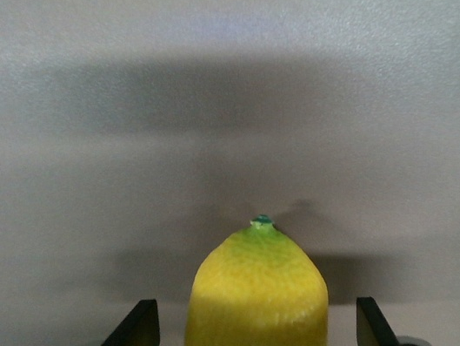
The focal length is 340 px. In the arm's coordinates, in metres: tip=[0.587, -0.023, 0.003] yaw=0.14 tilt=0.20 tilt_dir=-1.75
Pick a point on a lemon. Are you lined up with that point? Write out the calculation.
Lemon: at (256, 329)
Where the gripper would land: (260, 291)
Error right in the image ≈ 0.005 m
Error up in the image ≈ 0.022 m, ignoring height (the point only appears below the landing spot because of the viewpoint)
Image right, in the arm's axes = (cos(yaw), sin(yaw)) = (cos(0.14), sin(0.14)) = (0.990, 0.140)
Image up, in the arm's axes = (-sin(yaw), cos(yaw)) = (-0.140, 0.990)
Move = error right × image right + error up × image up = 0.005 × (0.990, 0.140) + 0.022 × (-0.140, 0.990) = (0.002, 0.022) m
Target = tip + move = (0.587, -0.023) + (0.002, 0.022) = (0.589, -0.001) m
Length of the move = √(0.002² + 0.022²) = 0.022 m
Lined up (within 0.02 m)? 0.022 ≥ 0.02, so no
